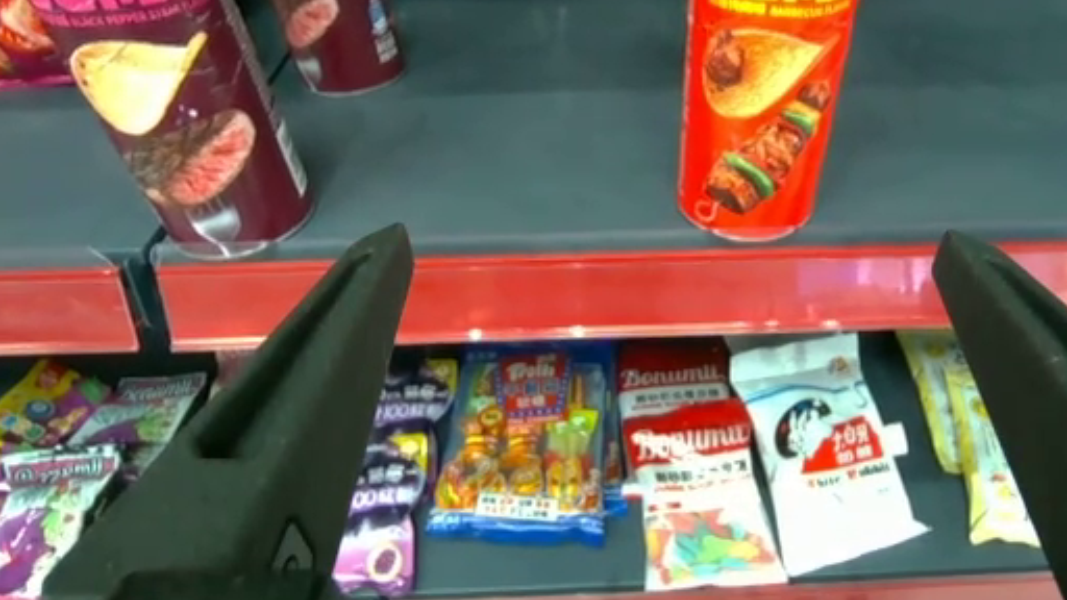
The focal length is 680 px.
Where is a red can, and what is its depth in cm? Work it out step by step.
Location: (780, 65)
Opposite edges: (685, 60), (843, 71)
Size in the image = √((843 − 685)² + (71 − 60)²) = 158 px
Physical size ≈ 6.1 cm
Depth = focal length × physical size ÷ size in the image = 680 × 6.1 ÷ 158 = 26.3 cm
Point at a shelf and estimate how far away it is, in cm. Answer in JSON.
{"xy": [524, 159], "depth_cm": 35.5}
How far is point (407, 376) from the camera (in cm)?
72.5
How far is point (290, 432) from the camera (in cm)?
8.1
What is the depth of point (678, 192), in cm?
32.0
